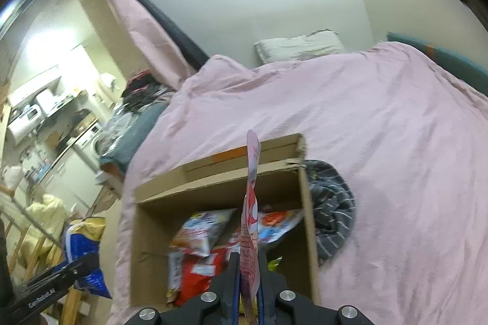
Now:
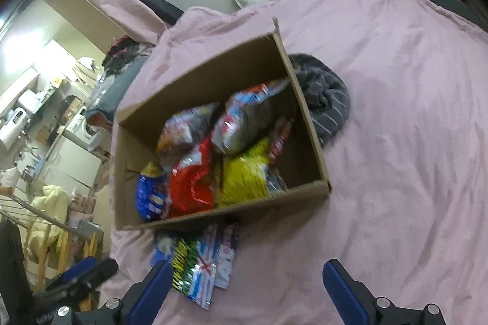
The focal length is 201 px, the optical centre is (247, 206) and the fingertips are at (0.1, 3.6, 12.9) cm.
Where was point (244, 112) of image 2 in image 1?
[260, 246]
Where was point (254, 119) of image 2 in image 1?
[267, 247]
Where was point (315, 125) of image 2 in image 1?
[318, 249]
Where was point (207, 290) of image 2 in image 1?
out of view
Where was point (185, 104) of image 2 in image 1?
[204, 205]
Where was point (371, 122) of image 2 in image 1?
[369, 246]
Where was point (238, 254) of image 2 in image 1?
out of view
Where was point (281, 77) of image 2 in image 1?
[297, 207]
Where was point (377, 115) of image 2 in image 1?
[375, 238]
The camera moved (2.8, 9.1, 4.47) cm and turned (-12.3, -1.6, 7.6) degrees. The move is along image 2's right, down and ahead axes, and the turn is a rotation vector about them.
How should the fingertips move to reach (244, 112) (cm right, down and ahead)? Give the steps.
Same point in image 1: (260, 246)
Lens distortion: too large to triangulate
Estimated depth ~ 18.5 cm
Right of the camera ~ -0.3 cm
Down from the camera ~ -9.5 cm
Offset = (right, down, depth) - fingertips = (-0.3, -9.5, 18.5) - (0.1, 3.6, 12.9) = (-0.4, -13.1, 5.6) cm
Between the fingers? no
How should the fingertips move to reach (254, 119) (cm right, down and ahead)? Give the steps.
Same point in image 1: (267, 247)
Lens distortion: too large to triangulate
Estimated depth ~ 20.6 cm
Right of the camera ~ 0.7 cm
Down from the camera ~ -9.7 cm
Offset = (right, down, depth) - fingertips = (0.7, -9.7, 20.6) - (0.1, 3.6, 12.9) = (0.6, -13.3, 7.7) cm
Between the fingers? no
